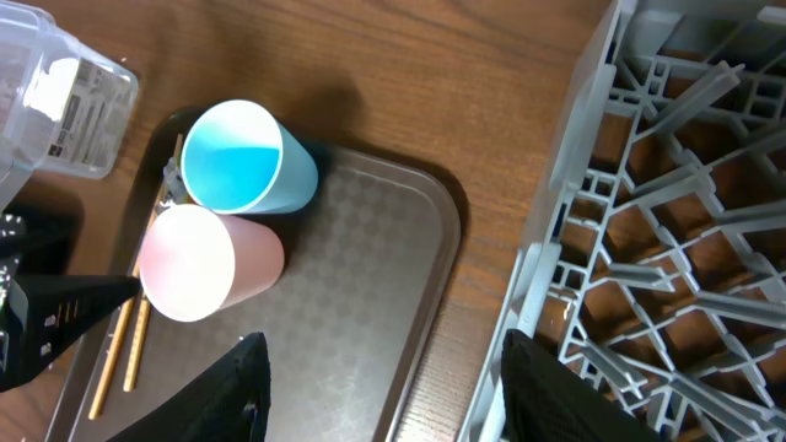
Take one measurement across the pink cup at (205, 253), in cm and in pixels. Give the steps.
Real size ≈ 7.4 cm
Opposite edges: (184, 204), (229, 305)
Size in pixels = √((229 − 184)² + (305 − 204)²) = 111 px
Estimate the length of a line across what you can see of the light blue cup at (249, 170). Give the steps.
Real size ≈ 7.4 cm
Opposite edges: (249, 101), (249, 213)
Size in pixels = 213 − 101 = 112 px
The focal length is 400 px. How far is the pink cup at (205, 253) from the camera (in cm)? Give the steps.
Distance from the camera = focal length × real size ÷ size in pixels = 400 × 7.4 ÷ 111 = 26.7 cm
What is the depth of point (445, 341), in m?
0.301
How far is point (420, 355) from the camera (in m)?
0.300
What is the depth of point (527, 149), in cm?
30.2
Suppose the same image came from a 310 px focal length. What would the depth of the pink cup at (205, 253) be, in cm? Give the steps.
Distance from the camera = focal length × real size ÷ size in pixels = 310 × 7.4 ÷ 111 = 20.7 cm
